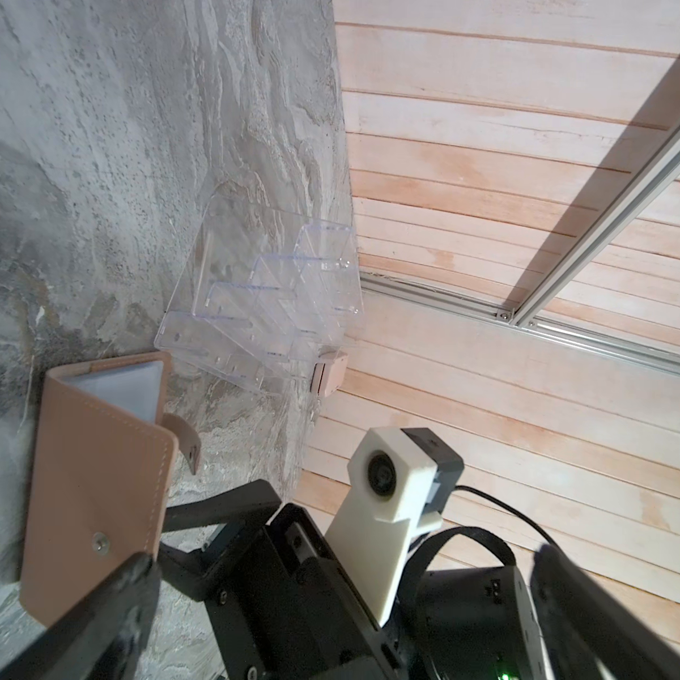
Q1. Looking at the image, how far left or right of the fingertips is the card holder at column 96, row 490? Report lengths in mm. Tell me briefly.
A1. Maybe 103 millimetres to the left.

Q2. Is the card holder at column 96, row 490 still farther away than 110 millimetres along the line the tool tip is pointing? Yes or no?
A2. No.

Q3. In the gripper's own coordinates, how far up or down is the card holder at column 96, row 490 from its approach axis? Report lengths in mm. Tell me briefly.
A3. Move 33 millimetres down.

